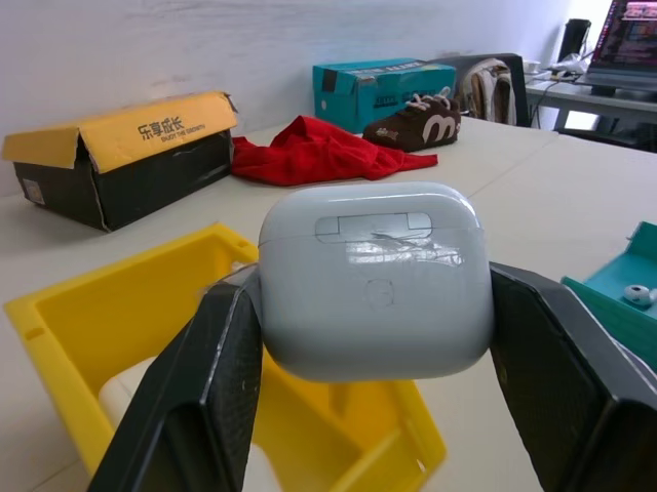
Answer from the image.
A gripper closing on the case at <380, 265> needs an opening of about 5.1 cm.
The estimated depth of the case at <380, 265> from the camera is 8.8 cm.
